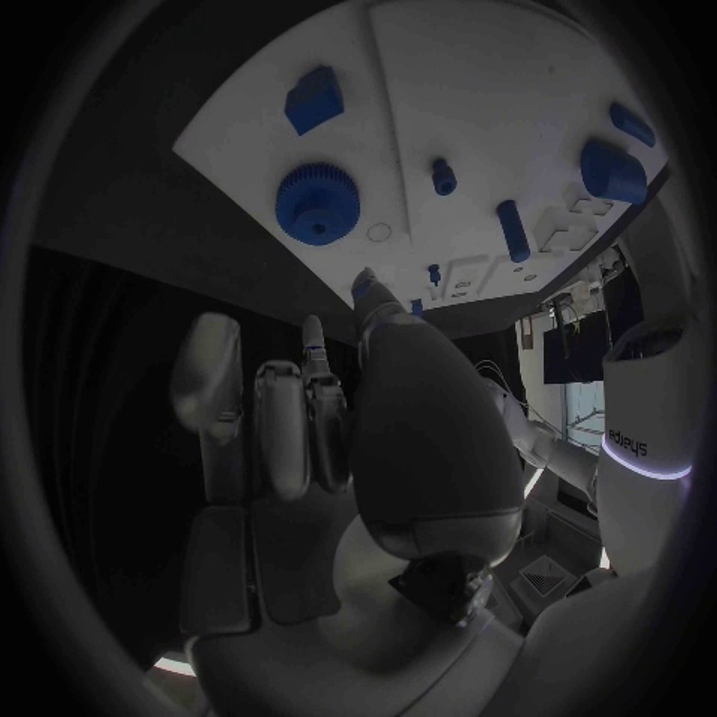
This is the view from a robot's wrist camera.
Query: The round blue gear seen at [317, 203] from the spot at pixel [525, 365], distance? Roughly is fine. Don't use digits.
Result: three hundred sixty-three centimetres
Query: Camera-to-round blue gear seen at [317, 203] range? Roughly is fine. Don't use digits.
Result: eleven centimetres
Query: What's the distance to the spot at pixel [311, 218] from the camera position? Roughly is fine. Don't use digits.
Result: twelve centimetres
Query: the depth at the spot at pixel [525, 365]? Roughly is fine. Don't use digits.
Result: two hundred forty-nine centimetres
